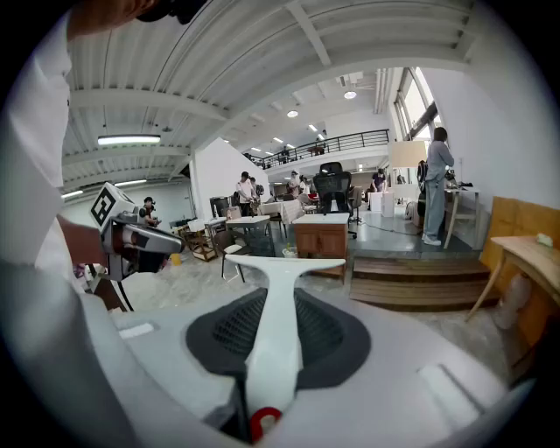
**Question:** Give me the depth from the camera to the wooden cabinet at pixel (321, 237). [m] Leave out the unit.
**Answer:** 1.48

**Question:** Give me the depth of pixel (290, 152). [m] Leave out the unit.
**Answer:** 7.78

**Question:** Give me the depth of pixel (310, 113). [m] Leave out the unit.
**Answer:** 5.83

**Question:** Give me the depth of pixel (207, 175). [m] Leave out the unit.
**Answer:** 3.57

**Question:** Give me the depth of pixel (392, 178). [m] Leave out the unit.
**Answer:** 2.79

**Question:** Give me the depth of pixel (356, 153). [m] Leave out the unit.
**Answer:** 5.85

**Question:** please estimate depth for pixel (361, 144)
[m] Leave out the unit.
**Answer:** 5.69

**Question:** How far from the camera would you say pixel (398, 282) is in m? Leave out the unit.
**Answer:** 1.12

